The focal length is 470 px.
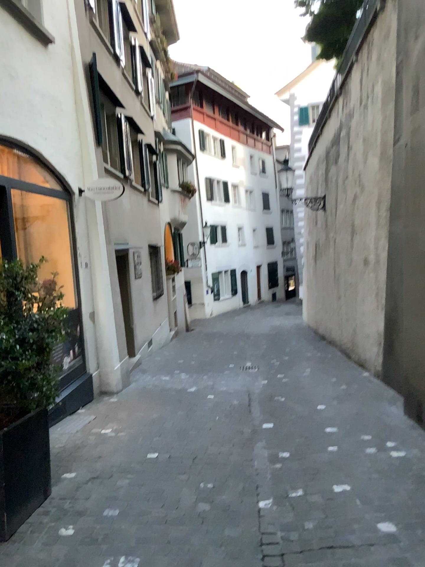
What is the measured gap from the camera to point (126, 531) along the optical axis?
2664 millimetres

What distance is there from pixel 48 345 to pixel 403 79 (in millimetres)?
4004

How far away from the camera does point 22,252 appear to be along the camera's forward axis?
4.43 m

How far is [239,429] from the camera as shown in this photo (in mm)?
4457

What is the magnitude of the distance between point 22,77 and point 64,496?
377 centimetres

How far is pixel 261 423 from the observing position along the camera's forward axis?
4.63 metres

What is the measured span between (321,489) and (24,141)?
12.9 ft

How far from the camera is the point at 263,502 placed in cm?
294

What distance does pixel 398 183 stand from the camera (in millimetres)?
4727

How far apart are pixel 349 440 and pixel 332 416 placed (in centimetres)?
72

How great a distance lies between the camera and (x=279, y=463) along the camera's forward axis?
3588mm

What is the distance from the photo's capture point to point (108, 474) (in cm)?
346

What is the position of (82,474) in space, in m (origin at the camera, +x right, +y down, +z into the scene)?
(-0.96, 1.45, 3.46)

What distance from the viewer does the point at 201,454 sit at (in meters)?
3.84

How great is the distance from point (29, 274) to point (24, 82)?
258cm

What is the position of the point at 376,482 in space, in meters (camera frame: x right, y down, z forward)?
(1.10, 1.37, 3.13)

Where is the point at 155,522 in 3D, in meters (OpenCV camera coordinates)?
(-0.33, 1.44, 2.75)

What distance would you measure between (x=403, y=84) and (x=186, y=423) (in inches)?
155
